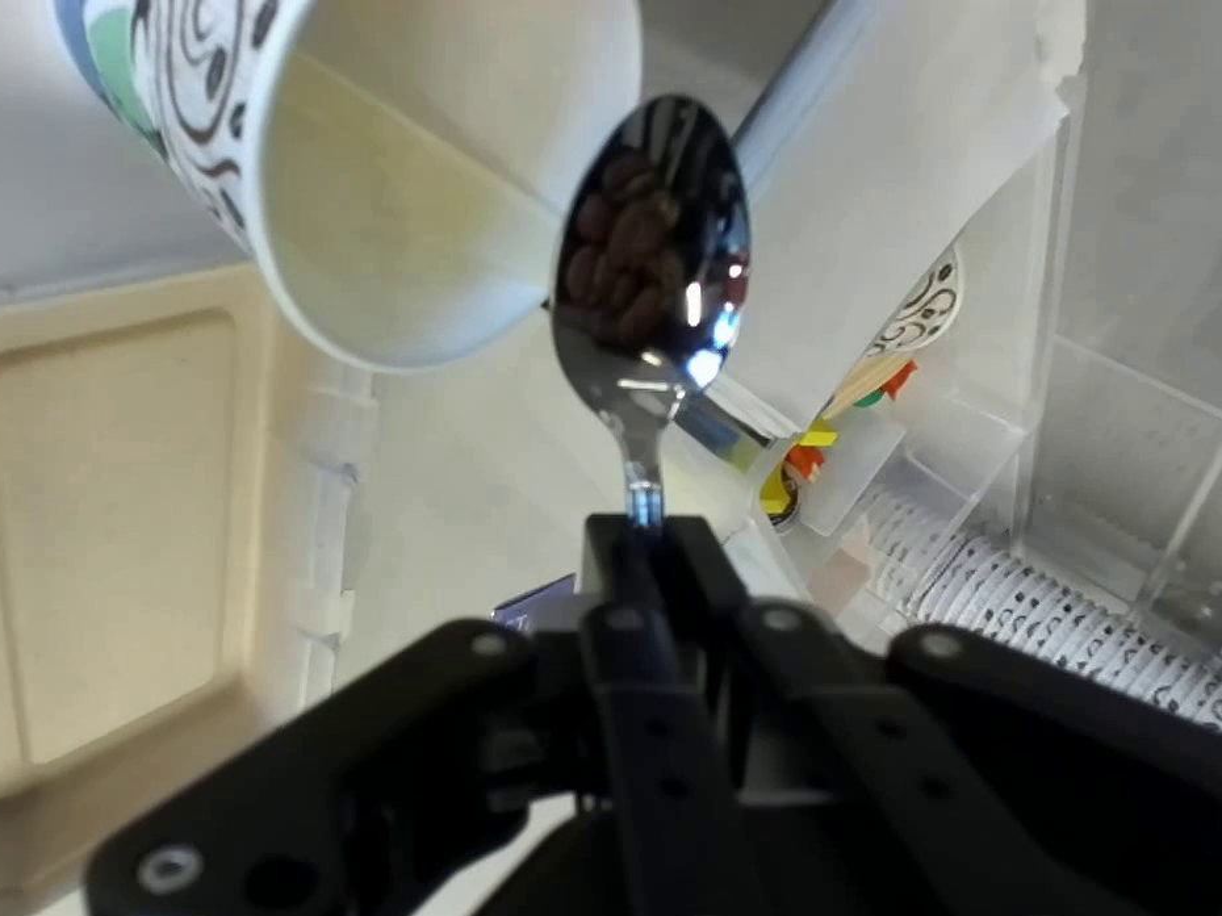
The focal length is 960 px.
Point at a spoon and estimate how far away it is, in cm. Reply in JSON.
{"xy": [655, 245], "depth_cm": 15.8}
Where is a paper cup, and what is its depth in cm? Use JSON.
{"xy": [380, 129], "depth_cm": 20.8}
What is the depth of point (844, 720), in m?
0.10
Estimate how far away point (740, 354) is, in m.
0.26
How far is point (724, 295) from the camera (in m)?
0.16
